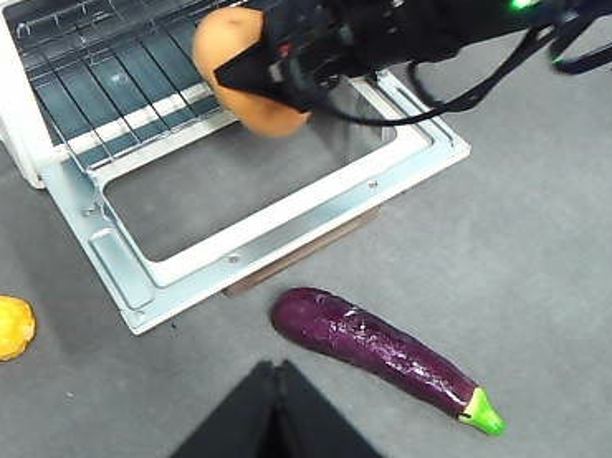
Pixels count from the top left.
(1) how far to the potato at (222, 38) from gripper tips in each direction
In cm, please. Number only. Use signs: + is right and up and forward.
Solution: -3, 2, 40
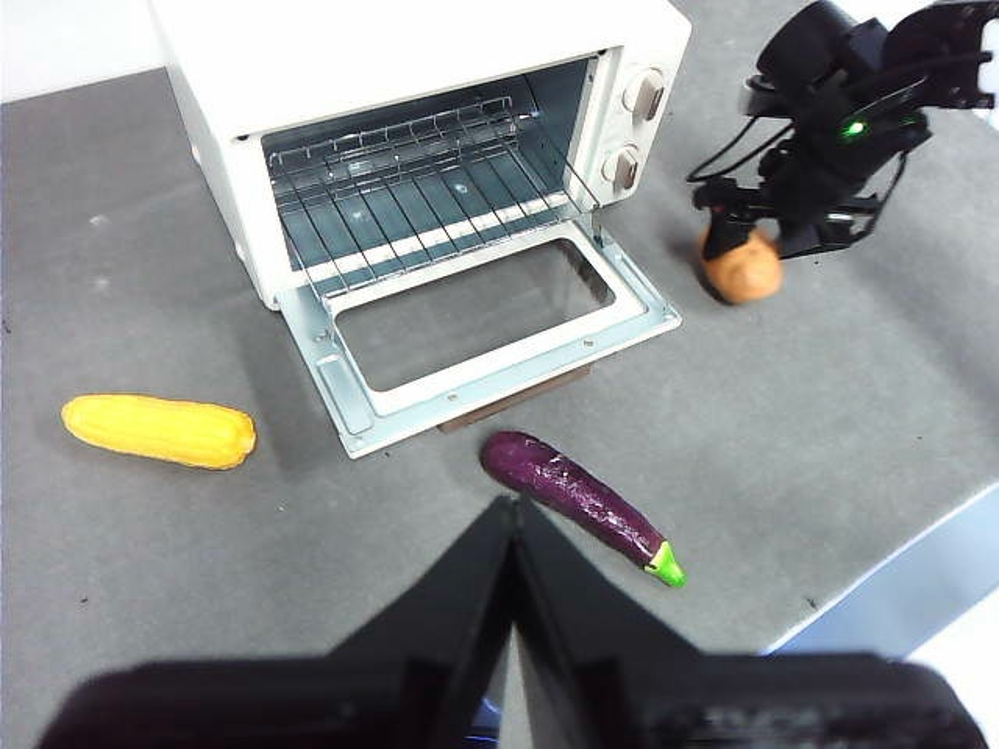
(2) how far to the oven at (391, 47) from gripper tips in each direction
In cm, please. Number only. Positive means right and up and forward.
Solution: -8, 11, 42
